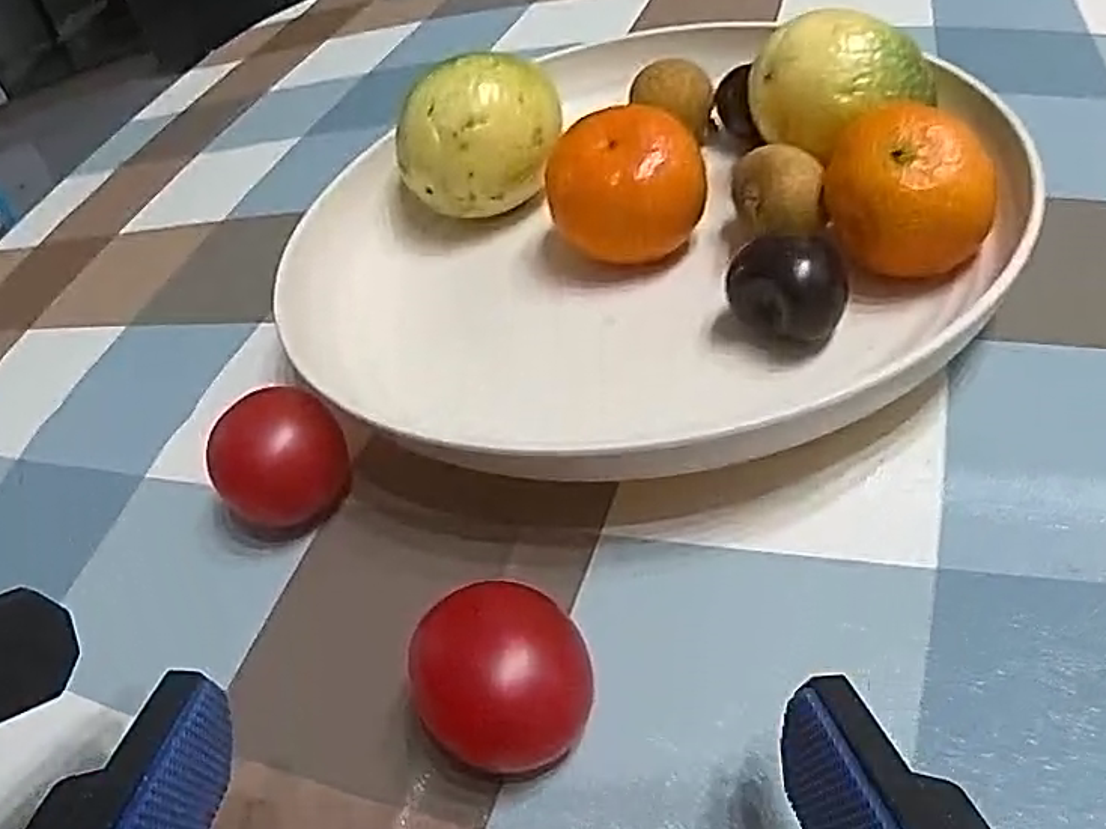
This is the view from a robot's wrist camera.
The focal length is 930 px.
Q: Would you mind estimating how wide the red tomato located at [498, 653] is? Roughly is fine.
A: 3 centimeters.
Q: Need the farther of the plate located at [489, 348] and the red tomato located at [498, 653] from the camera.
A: The plate.
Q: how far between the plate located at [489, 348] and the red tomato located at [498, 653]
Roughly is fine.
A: 11 centimeters.
